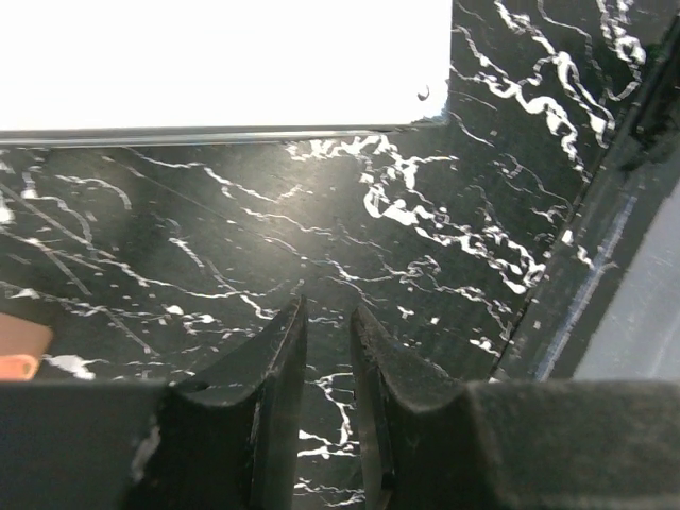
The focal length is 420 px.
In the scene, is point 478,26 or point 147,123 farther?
point 478,26

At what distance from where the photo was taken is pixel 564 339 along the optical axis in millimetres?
455

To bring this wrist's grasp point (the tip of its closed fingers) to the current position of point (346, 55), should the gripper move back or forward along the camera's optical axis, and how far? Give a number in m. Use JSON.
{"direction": "back", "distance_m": 0.026}

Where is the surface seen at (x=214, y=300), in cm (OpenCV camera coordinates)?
(-8.1, 2.9, 28.7)

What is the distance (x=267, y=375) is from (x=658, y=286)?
1.964 feet

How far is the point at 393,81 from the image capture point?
129 mm

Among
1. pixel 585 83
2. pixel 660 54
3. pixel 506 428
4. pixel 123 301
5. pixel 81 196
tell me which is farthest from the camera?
pixel 660 54

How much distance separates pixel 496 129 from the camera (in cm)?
35.4

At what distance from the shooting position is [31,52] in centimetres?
9.5

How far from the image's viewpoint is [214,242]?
10.96 inches

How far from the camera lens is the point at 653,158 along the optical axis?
448 mm

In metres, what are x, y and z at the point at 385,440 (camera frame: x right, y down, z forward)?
(0.008, 0.029, 0.065)

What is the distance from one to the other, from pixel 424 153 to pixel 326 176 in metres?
0.086

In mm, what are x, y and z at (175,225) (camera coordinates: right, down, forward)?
(-100, -21, 266)

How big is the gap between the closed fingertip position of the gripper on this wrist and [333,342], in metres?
0.191

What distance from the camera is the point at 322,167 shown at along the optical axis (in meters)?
0.298

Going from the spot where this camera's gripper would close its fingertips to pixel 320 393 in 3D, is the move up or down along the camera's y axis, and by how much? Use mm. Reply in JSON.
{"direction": "down", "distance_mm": 92}

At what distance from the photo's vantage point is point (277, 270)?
0.988ft

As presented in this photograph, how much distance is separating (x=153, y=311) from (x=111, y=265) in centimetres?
4.0

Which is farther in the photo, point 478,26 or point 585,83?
point 585,83

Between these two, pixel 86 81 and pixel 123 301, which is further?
pixel 123 301

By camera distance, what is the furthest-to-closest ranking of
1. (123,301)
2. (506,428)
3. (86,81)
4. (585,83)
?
(585,83)
(123,301)
(86,81)
(506,428)

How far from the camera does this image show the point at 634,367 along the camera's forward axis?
53.3 centimetres

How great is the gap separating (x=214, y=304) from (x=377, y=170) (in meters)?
0.155

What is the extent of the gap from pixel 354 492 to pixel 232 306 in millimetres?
219

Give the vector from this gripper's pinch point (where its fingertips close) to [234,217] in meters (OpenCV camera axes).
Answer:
(-0.064, -0.046, 0.131)

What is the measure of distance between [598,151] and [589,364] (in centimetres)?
24.7
